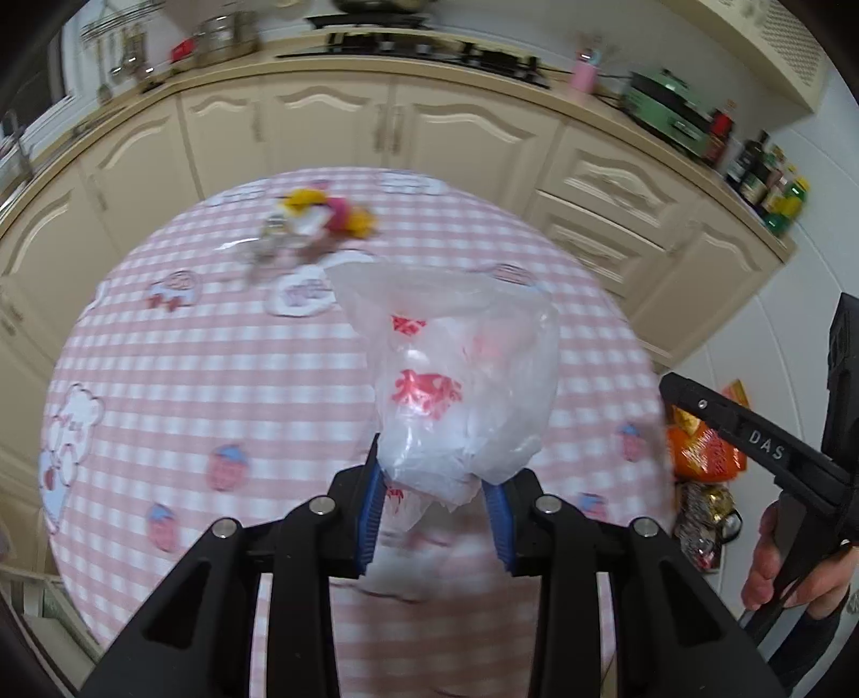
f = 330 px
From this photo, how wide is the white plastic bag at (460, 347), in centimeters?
Maybe 5.5 cm.
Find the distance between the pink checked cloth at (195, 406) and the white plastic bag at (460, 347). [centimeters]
19.1 cm or so.
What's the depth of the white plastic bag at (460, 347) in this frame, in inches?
Close to 3.6 in.
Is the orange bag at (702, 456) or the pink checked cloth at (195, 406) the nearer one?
The pink checked cloth, I think.
